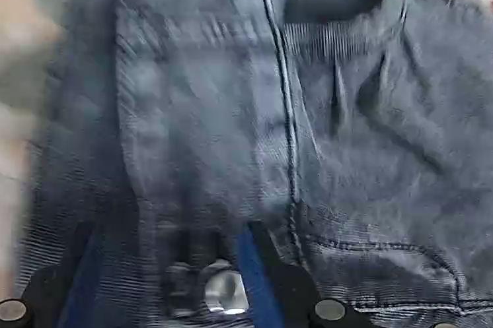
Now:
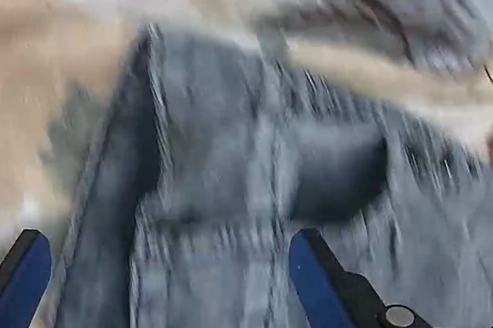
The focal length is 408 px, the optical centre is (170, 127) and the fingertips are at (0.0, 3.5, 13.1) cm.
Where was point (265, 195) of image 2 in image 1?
out of view
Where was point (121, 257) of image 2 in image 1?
[109, 65]
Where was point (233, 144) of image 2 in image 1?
out of view
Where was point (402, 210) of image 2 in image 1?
[412, 21]
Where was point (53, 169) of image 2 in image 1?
out of view
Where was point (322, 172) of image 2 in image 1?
out of view
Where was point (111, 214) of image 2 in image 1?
[97, 28]
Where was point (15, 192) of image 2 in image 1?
[2, 22]
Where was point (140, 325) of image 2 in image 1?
[136, 129]
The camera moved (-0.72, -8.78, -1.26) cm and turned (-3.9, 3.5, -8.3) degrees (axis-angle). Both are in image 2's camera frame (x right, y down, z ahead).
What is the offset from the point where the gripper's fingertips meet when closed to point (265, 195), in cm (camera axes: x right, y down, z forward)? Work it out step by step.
Same point in image 1: out of view, so can't triangulate
Depth by eye ≈ 17.3 cm
Right of the camera ≈ 4.2 cm
Down from the camera ≈ 3.0 cm
Offset = (right, down, depth) - fingertips = (4.2, 3.0, 17.3) - (0.0, 3.5, 13.1) = (4.2, -0.5, 4.2) cm
Between the fingers? no
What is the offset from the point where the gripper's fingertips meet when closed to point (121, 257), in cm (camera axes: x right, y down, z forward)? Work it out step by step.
Same point in image 1: (109, 65)
Lens distortion: small
Without the rotation = (109, 65) rotated by (3.9, -3.5, 8.3) degrees = (94, 25)
Parallax in y = 25 - 257 = -232 px
Pixels from centre = 25 - 127 = -102 px
Depth = (focal length · move down - pixels from centre · move ahead) / parallax = (408 · (-8.78) - (-102) · (-1.26)) / (-232) = (-3582.24 - 128.52) / (-232) = -3710.76 / (-232) = 16.0 cm
Right of the camera ≈ -2.0 cm
Down from the camera ≈ 5.4 cm
Offset = (right, down, depth) - fingertips = (-2.0, 5.4, 16.0) - (0.0, 3.5, 13.1) = (-2.0, 1.9, 2.9) cm
Between the fingers? no
